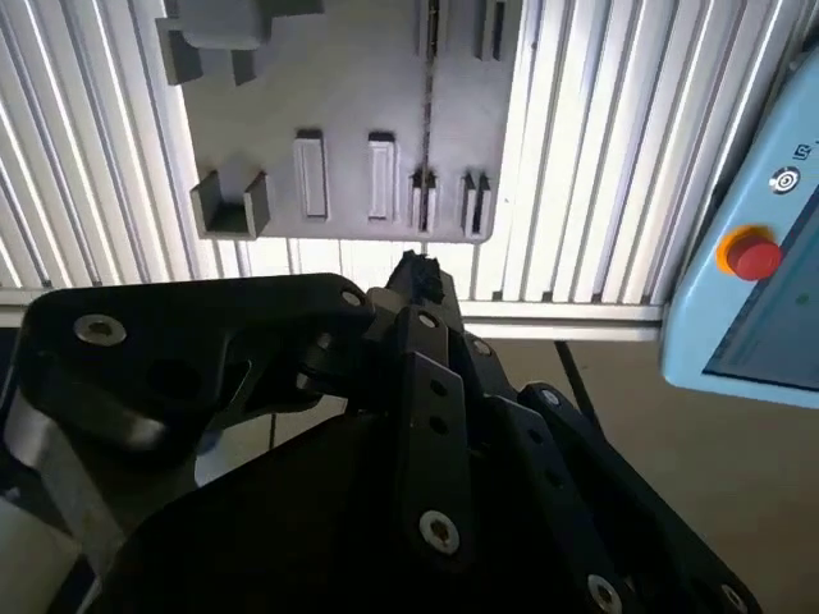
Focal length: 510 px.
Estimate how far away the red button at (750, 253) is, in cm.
33.6
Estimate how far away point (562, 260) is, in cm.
38.4
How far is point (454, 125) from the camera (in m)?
0.326
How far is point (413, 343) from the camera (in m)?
0.106
